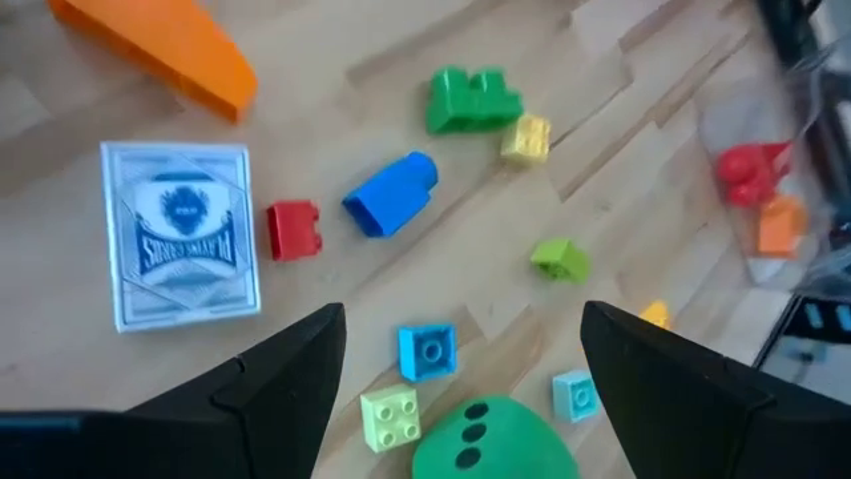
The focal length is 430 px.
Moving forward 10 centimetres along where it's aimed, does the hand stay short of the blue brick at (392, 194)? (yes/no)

Yes

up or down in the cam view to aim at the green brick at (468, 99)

Up

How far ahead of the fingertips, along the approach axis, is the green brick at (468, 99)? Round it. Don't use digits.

Twenty-one centimetres

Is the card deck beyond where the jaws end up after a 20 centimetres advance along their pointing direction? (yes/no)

No

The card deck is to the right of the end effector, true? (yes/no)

No

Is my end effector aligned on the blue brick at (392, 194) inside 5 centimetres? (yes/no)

Yes

